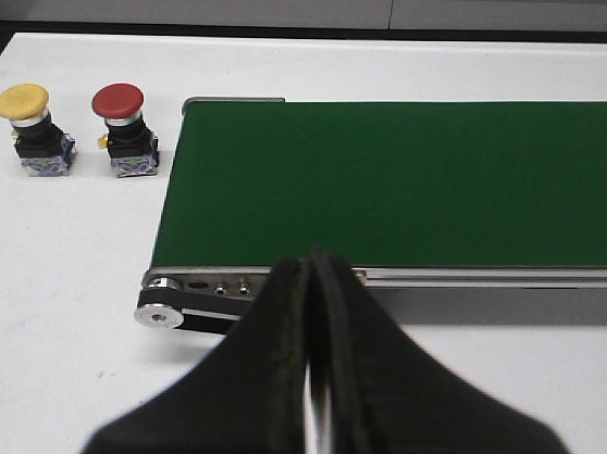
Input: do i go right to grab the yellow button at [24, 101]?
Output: no
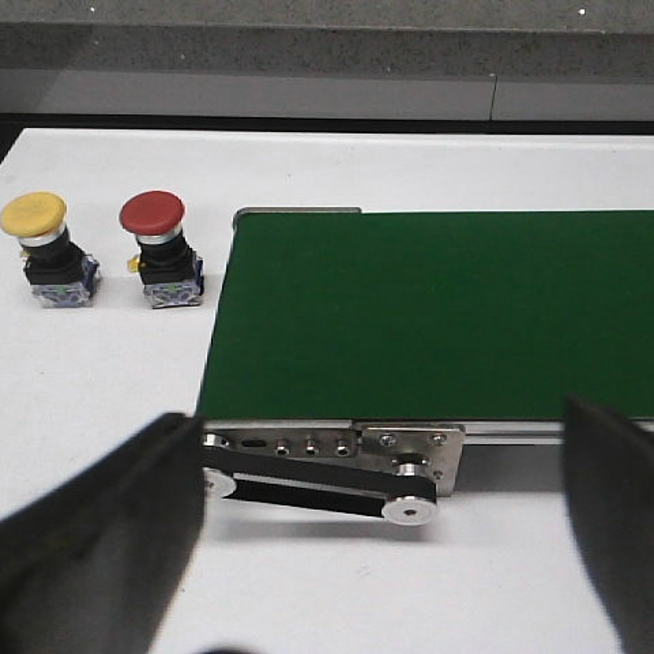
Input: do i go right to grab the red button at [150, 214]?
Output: no
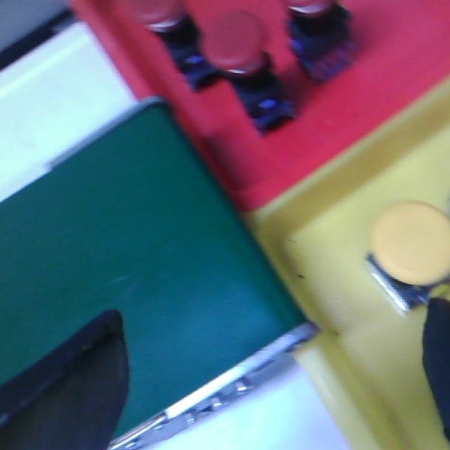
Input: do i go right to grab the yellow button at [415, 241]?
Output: yes
